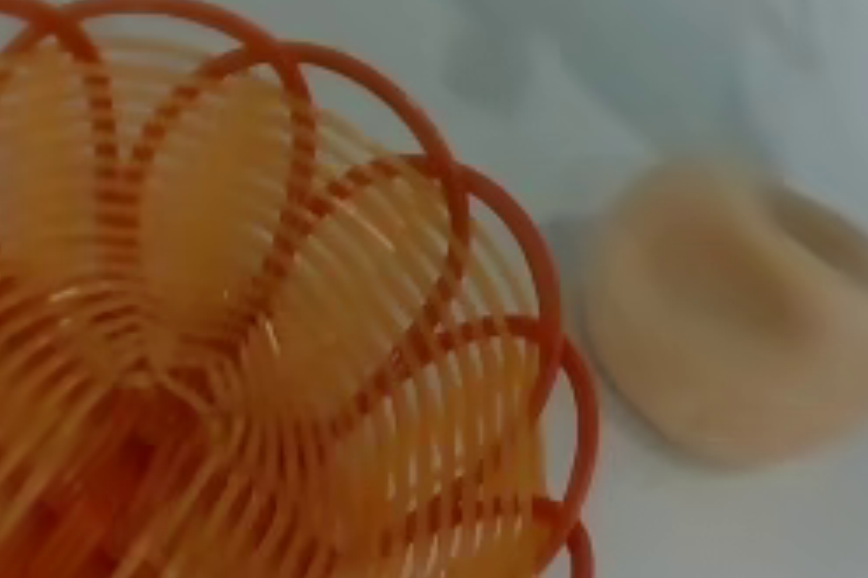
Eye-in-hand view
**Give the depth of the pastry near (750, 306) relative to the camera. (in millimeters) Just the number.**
371

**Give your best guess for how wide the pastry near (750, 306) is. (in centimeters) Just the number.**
5.9

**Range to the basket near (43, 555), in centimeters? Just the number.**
29.9

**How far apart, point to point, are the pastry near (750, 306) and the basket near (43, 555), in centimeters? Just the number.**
13.9

